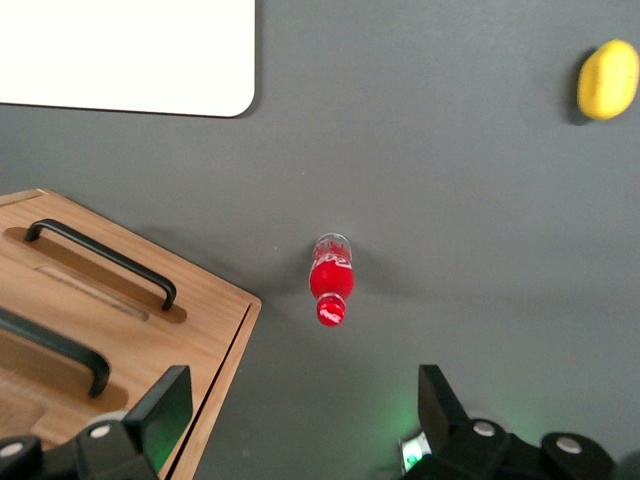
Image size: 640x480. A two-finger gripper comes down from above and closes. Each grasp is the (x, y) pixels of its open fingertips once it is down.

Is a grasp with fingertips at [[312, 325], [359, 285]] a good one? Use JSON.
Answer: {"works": true}

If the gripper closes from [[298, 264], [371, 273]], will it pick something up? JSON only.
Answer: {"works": false, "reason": "misses"}

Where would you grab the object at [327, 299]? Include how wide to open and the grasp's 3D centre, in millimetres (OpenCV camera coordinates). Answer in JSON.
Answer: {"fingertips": [[294, 297], [365, 306]], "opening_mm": 73, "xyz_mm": [6, 63, 396]}

